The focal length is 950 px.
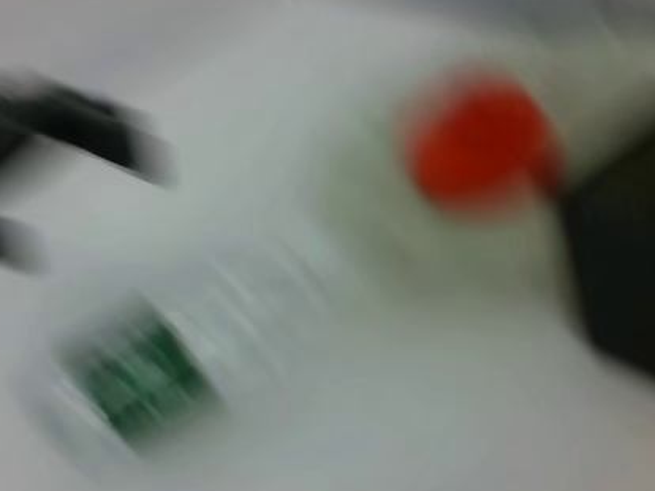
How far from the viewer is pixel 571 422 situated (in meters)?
0.43

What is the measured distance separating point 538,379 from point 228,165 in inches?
14.80

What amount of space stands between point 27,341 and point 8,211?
0.22 meters

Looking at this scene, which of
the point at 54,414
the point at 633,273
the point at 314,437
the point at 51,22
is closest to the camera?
the point at 633,273

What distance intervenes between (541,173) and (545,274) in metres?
0.07

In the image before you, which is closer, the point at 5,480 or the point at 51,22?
the point at 5,480

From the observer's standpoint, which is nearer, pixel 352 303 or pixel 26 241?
pixel 352 303

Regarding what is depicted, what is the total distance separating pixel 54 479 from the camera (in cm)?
52.0

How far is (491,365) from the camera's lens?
1.556 ft

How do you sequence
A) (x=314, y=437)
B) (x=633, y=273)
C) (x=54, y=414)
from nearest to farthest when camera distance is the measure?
(x=633, y=273), (x=314, y=437), (x=54, y=414)

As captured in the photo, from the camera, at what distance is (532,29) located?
75.6cm

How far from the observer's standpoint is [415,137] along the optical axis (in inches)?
23.00

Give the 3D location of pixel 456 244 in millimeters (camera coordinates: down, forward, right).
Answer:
(0, 553, 74)

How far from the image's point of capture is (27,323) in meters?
0.67

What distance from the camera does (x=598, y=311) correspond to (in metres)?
0.42

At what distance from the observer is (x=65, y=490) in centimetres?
51.0

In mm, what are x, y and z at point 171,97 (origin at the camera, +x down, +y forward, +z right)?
(-141, 921, -149)

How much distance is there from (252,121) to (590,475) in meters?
0.49

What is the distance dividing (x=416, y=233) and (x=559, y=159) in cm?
9.6

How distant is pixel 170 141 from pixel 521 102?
1.240 ft

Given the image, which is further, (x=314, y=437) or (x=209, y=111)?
(x=209, y=111)

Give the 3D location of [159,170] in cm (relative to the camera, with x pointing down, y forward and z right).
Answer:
(-6.2, 79.8, -14.0)

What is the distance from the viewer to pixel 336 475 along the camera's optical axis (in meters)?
0.45
